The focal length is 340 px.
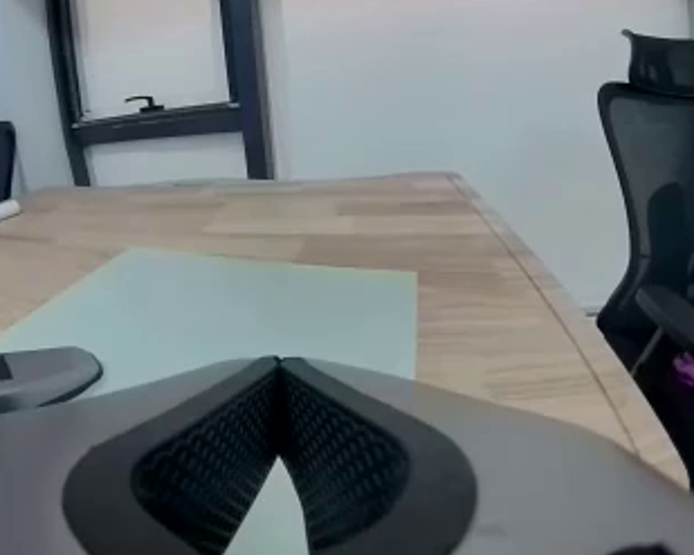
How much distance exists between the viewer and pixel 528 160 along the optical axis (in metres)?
1.029

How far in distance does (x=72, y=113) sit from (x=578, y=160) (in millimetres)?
1912

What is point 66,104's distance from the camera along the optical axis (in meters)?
0.946

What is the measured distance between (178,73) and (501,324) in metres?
1.205

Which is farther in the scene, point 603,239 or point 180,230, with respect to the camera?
point 603,239

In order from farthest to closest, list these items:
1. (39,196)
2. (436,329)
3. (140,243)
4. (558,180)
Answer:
(558,180), (39,196), (140,243), (436,329)

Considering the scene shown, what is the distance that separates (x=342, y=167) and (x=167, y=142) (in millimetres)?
653

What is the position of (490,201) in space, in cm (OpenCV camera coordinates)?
(49.0, -23.9, 110.9)

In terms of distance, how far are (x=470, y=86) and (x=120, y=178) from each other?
135.0 centimetres

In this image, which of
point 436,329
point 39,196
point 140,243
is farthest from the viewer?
point 39,196

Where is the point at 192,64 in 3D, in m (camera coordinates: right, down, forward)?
(-0.519, -0.714, 0.918)

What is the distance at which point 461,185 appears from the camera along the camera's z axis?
70.5cm

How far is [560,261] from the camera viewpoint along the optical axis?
1.206m

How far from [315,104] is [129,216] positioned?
2.252 ft

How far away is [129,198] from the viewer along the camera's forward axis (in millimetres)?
698

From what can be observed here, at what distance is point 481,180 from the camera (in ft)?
3.533

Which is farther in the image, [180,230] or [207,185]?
[207,185]

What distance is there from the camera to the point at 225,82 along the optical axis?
0.949 meters

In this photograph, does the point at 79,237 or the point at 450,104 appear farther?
the point at 450,104

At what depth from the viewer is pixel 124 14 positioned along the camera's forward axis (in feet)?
2.668

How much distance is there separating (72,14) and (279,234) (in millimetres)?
1368

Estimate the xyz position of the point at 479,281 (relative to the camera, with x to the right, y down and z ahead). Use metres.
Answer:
(0.147, 0.008, 0.380)

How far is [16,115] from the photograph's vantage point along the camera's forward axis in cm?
76.8
